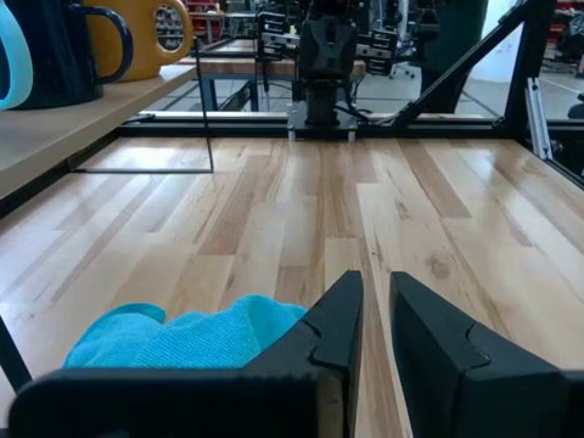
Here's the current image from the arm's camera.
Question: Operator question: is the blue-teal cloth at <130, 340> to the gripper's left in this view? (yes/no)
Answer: yes

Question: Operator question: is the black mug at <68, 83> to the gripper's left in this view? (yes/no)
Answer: yes

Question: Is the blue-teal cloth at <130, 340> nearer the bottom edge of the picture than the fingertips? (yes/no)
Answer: Yes.

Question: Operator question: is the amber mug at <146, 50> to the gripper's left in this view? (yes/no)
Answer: yes

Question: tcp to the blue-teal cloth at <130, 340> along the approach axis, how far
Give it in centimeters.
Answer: 10.2 centimeters or so.

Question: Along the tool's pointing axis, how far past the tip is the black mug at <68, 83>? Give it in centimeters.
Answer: 22.7 centimeters from the fingertips.

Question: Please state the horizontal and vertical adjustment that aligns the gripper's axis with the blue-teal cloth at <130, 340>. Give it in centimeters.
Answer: Shift 14.1 centimeters to the left and 9.2 centimeters down.

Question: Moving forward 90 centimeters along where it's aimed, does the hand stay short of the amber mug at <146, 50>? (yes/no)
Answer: no

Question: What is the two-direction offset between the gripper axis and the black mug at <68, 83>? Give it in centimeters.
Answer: The alignment correction needed for the black mug at <68, 83> in the tool frame is 22.8 centimeters to the left and 5.4 centimeters up.

